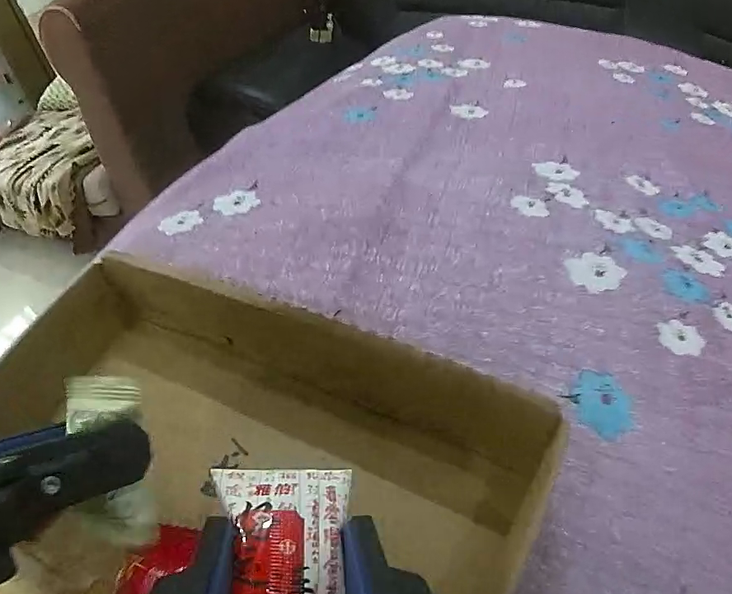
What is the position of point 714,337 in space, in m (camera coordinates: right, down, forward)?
(0.148, 0.008, 0.178)

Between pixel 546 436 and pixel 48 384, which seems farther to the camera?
pixel 48 384

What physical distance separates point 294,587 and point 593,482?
4.06 inches

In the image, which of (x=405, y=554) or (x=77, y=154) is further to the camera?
(x=77, y=154)

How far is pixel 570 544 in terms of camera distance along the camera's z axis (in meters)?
0.13

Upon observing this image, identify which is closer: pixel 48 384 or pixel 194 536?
pixel 194 536

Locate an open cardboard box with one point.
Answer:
(532,469)

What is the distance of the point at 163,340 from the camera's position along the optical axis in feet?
0.70

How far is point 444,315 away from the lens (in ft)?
0.67

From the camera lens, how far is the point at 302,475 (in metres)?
0.12

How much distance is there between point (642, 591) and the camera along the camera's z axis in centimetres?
11.8

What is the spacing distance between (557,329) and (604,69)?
12.70 inches

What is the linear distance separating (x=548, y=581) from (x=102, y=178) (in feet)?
4.80

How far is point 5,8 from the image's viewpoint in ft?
6.79

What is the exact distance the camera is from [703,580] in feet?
0.38

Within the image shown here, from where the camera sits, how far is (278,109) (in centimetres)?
110.7

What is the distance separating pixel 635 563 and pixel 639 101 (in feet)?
1.13

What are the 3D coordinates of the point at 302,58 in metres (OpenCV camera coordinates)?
(-0.141, -0.629, 1.216)
